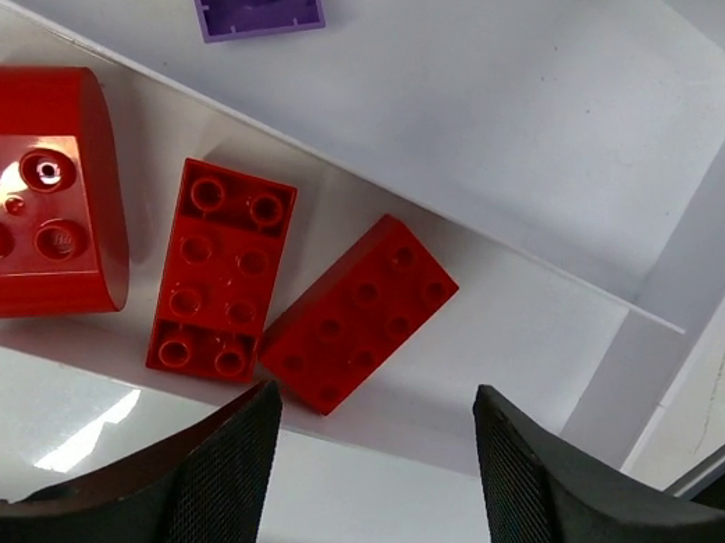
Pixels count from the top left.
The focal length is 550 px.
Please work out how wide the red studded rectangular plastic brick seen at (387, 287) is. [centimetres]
Best guess: 3.4 centimetres.

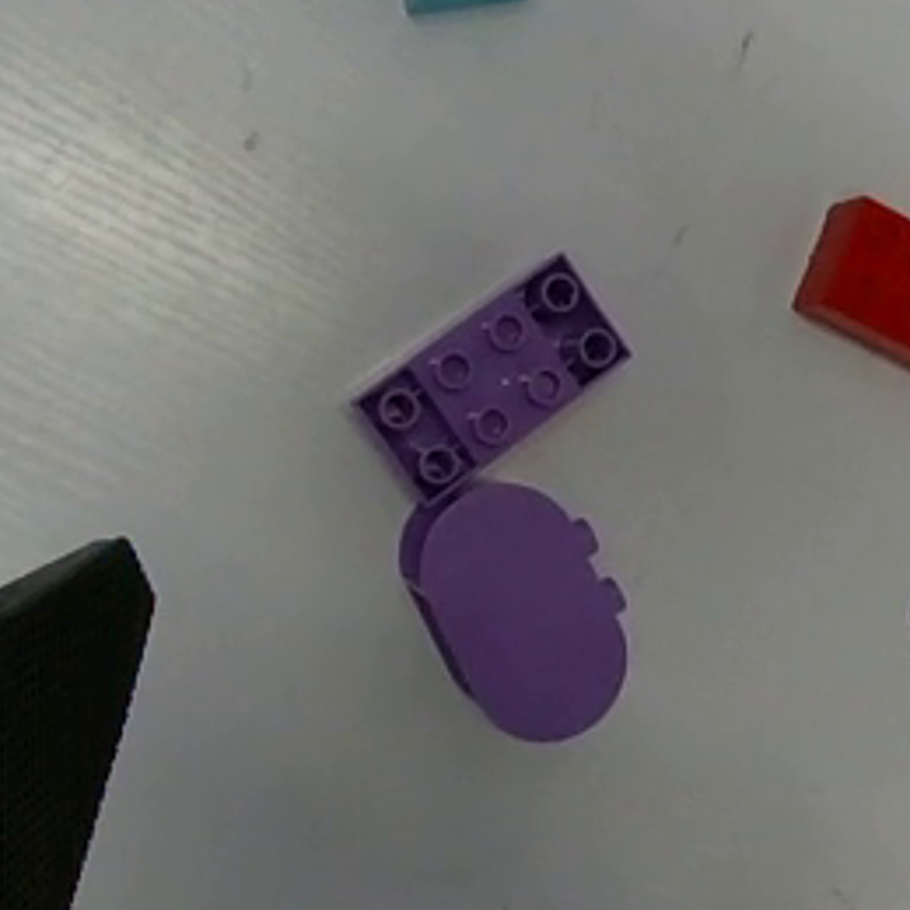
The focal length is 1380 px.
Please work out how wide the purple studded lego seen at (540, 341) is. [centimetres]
Best guess: 3.0 centimetres.

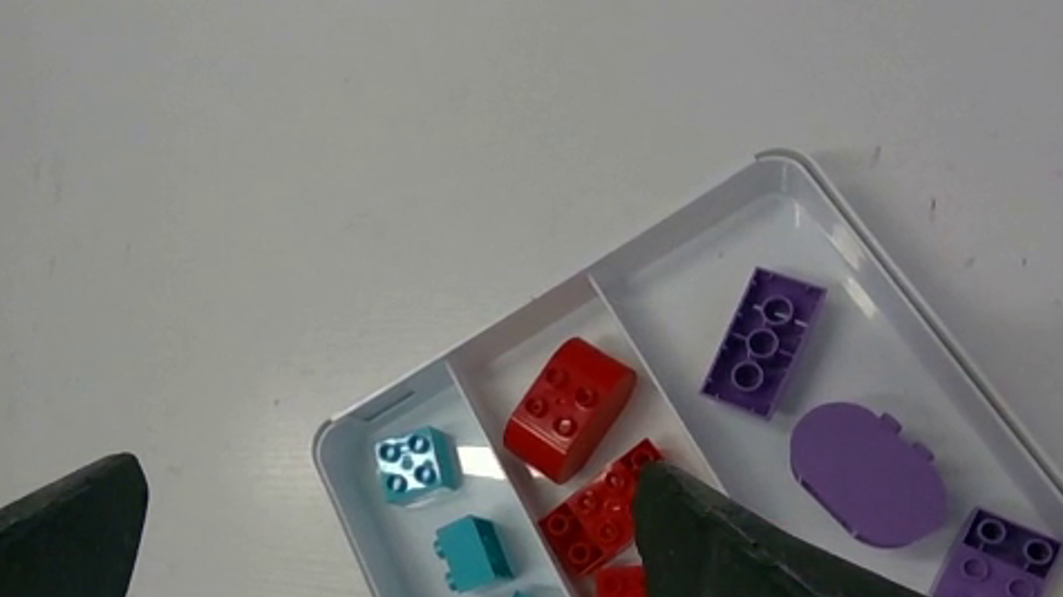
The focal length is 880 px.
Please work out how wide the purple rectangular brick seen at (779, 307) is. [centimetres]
Best guess: 2.9 centimetres.

